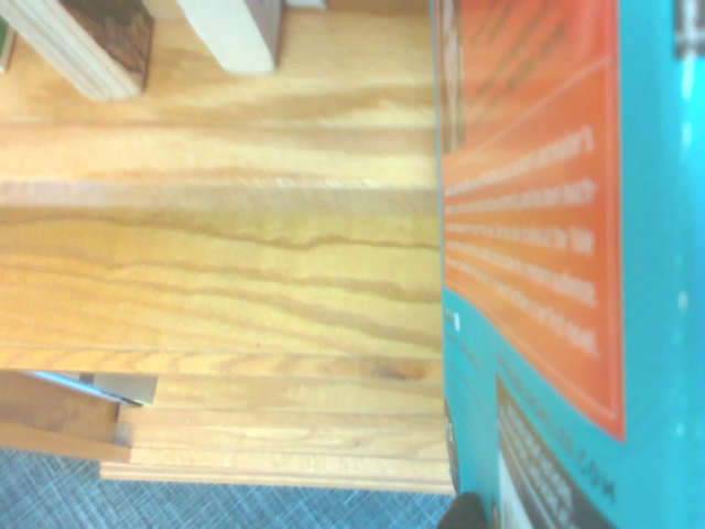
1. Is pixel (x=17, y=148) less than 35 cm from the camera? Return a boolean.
True
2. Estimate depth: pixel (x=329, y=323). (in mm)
It's 491 mm away.
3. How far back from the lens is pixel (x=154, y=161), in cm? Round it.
It's roughly 15 cm from the lens.
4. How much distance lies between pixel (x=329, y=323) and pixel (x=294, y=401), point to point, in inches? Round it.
About 17 in.
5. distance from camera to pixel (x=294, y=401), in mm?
Maybe 894 mm.
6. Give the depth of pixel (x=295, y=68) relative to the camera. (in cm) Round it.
Roughly 16 cm from the viewpoint.
